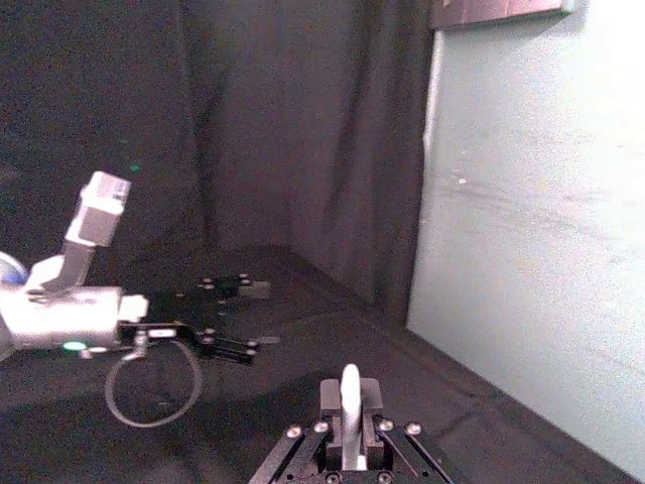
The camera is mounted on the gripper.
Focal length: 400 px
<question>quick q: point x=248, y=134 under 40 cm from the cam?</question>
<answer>no</answer>
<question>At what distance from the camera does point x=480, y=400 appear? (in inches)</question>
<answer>18.3 in</answer>
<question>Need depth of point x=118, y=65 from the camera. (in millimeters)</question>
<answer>689 mm</answer>
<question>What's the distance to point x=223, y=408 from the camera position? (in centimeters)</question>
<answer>44.8 cm</answer>
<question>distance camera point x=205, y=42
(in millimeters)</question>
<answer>734 mm</answer>
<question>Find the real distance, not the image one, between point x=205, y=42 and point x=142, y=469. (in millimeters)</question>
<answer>691 mm</answer>
